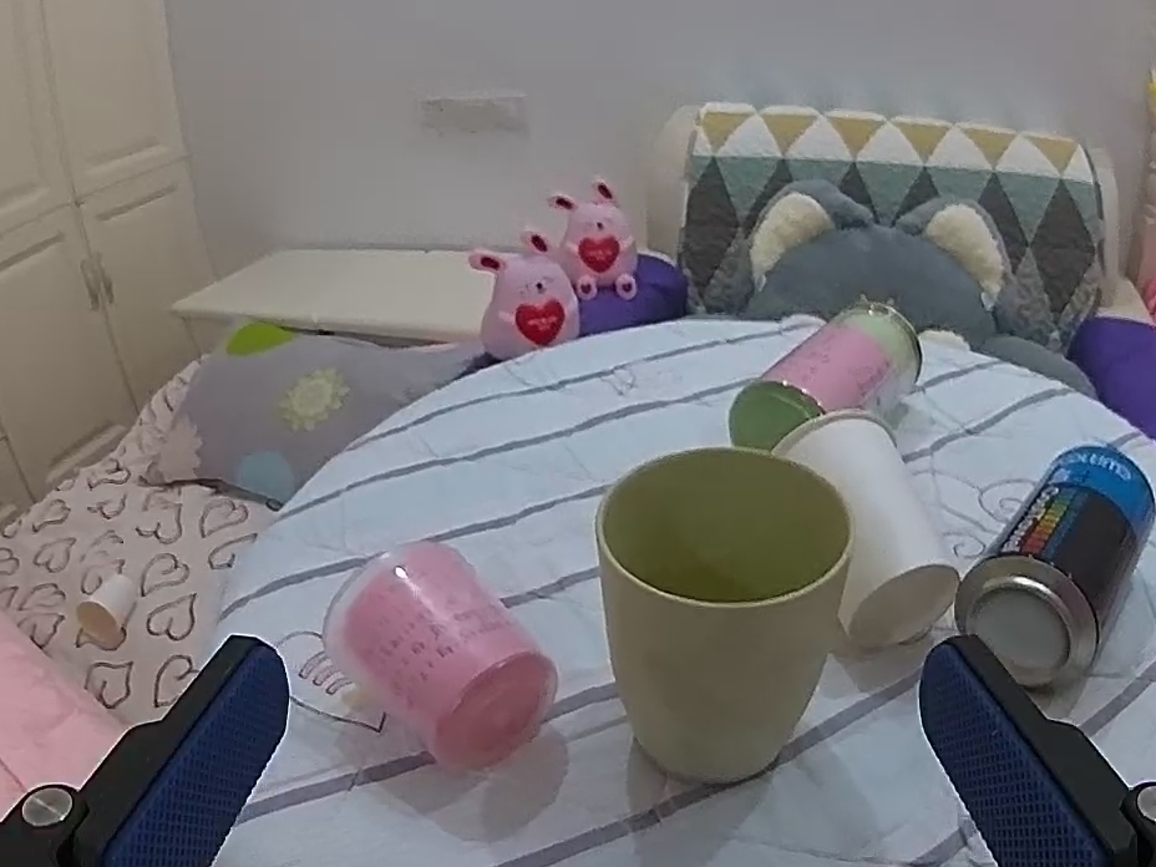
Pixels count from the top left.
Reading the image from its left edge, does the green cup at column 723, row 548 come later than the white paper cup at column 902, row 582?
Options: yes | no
no
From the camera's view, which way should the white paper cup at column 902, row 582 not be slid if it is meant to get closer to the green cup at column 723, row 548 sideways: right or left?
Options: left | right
right
